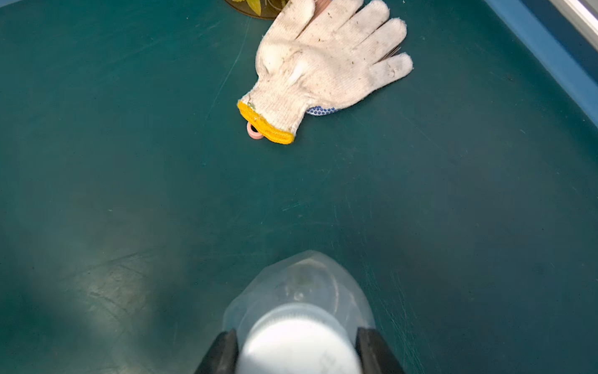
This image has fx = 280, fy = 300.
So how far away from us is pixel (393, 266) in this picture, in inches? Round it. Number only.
11

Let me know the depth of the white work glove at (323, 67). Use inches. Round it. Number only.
12

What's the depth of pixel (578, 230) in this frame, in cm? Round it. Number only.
31

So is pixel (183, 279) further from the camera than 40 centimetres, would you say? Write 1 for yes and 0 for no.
0

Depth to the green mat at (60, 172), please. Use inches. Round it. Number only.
10

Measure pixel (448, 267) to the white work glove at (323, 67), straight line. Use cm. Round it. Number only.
23

